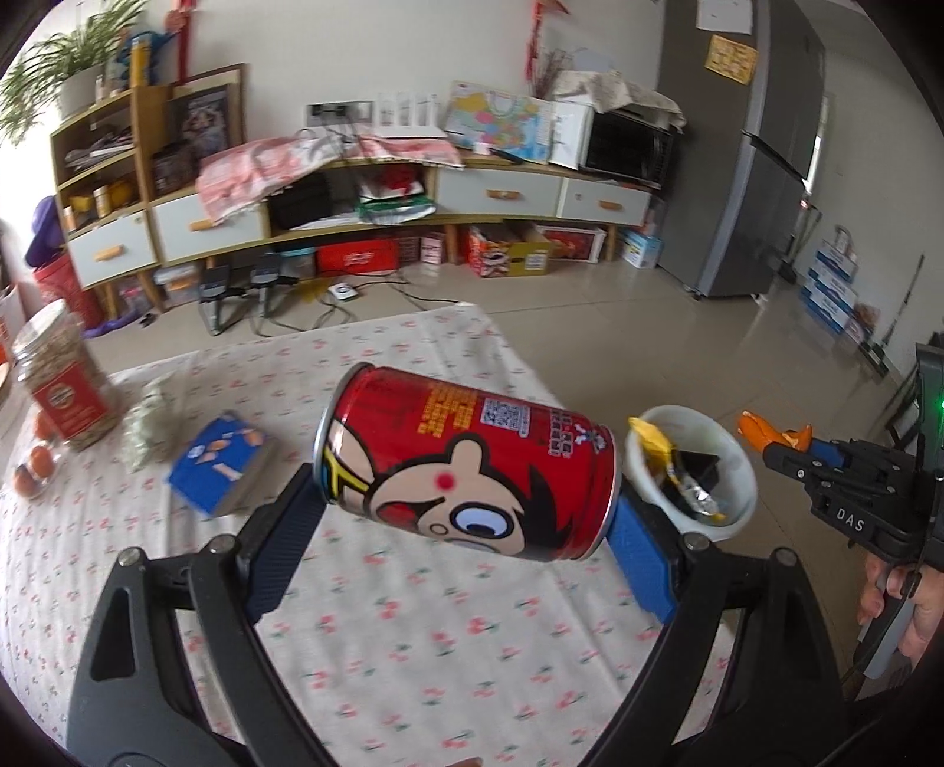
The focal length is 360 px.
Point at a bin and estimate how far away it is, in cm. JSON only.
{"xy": [738, 507], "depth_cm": 31.3}
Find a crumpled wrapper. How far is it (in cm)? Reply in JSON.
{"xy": [147, 424], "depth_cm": 23.2}
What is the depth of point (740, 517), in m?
0.292
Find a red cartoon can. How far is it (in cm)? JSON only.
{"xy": [465, 459], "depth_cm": 9.4}
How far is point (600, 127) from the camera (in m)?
1.005
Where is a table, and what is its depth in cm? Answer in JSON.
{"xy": [413, 636], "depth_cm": 19.2}
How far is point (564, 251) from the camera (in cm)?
142.3
